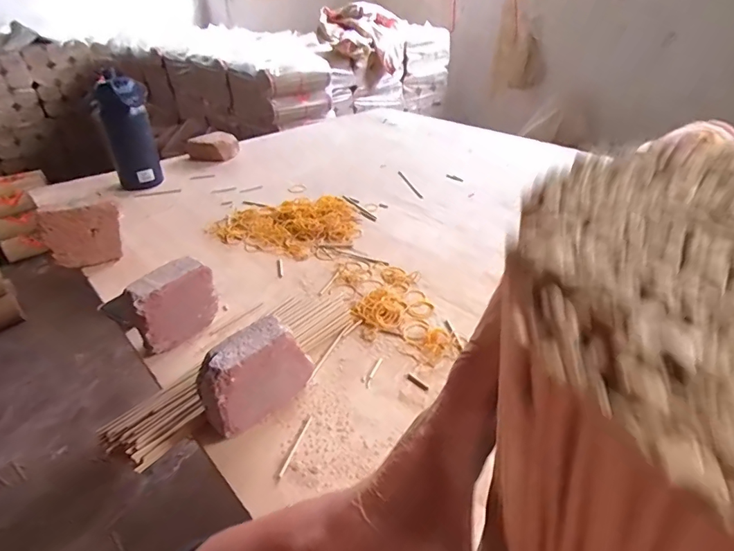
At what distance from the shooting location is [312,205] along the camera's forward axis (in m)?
0.95

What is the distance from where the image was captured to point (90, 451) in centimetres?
134.0

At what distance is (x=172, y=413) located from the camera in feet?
1.59

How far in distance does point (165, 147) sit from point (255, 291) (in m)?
1.96

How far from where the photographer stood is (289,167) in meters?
1.17

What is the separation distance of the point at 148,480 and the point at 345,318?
3.305 ft

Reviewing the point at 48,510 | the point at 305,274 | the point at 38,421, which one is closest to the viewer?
the point at 305,274

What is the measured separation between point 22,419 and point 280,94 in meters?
1.62

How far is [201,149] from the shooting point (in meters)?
1.24

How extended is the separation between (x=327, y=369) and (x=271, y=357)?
0.12m

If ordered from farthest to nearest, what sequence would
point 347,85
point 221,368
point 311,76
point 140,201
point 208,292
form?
1. point 347,85
2. point 311,76
3. point 140,201
4. point 208,292
5. point 221,368

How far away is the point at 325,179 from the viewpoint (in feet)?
4.08

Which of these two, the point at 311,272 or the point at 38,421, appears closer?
the point at 311,272

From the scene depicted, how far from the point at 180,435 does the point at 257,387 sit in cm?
9.9

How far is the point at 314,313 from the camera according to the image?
2.137 ft

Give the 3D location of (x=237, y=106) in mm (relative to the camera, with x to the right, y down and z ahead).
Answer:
(-682, -889, 2301)

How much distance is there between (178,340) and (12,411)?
1345mm

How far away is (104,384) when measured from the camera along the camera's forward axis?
5.135ft

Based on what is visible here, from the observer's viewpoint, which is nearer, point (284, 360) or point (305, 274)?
point (284, 360)

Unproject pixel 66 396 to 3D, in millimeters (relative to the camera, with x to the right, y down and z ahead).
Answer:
(-1041, 419, 1519)

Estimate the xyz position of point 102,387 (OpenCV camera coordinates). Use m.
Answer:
(-0.941, 0.398, 1.560)

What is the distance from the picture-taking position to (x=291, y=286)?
730 millimetres

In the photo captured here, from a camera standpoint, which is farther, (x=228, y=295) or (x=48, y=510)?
(x=48, y=510)
